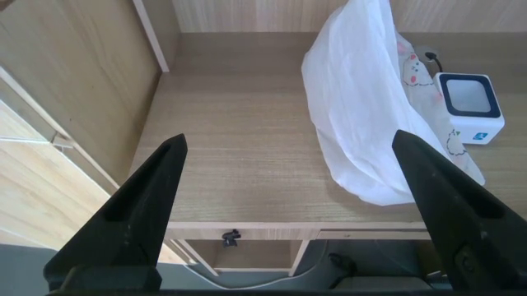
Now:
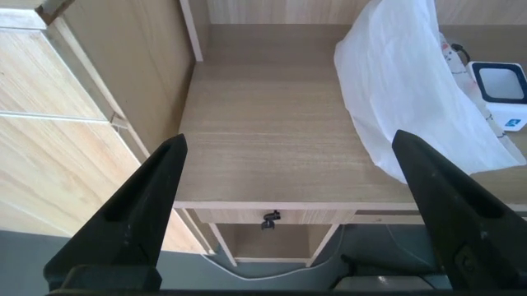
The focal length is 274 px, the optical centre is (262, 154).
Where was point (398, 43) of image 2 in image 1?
[354, 57]
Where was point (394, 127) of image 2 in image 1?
[353, 144]
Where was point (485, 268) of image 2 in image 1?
on the gripper
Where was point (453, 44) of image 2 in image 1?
[427, 53]
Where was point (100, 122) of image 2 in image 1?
[41, 143]
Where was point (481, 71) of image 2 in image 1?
[448, 82]
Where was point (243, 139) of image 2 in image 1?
[203, 154]
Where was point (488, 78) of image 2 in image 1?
[455, 90]
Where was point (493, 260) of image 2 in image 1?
on the gripper
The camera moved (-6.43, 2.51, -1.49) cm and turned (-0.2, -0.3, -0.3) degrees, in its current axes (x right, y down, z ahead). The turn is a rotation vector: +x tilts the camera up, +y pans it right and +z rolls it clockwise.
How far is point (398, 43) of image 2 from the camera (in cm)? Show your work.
Same point in image 1: (354, 57)
Lens distortion: small
Without the rotation = (354, 57) rotated by (0.2, 0.3, 0.3) degrees = (356, 56)
Shift in x = 356 − 398 = -42 px
Pixels from centre = 356 − 262 = 94 px
Depth = (focal length × move right − pixels from centre × move ahead) / shift = (274 × (-6.43) − 94 × (-1.49)) / (-42) = (-1761.82 − (-140.06)) / (-42) = -1621.76 / (-42) = 38.6 cm
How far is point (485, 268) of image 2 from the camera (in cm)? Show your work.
Same point in image 1: it moves with the camera, so can't triangulate
Estimated depth ≈ 7.5 cm
